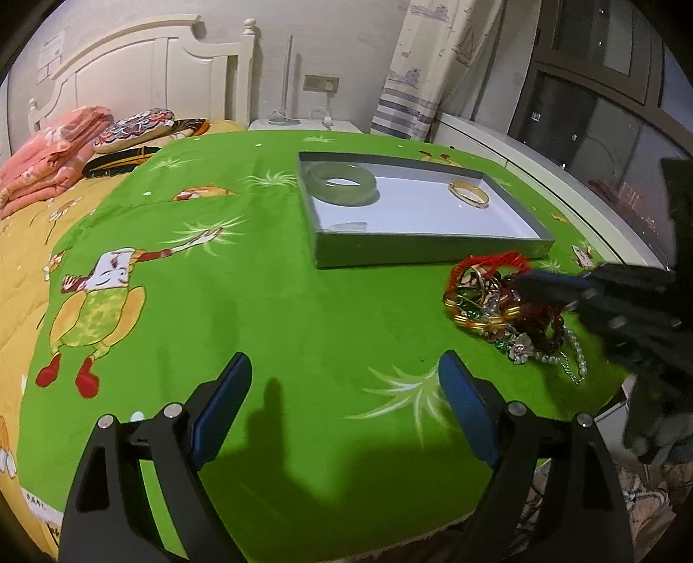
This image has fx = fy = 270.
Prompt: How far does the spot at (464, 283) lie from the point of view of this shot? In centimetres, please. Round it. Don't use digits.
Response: nineteen centimetres

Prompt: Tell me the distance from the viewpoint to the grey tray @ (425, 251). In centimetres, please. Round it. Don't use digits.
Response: twenty-one centimetres

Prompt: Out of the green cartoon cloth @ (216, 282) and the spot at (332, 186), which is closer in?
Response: the green cartoon cloth @ (216, 282)

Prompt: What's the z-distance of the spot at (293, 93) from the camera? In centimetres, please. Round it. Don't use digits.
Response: one hundred seven centimetres

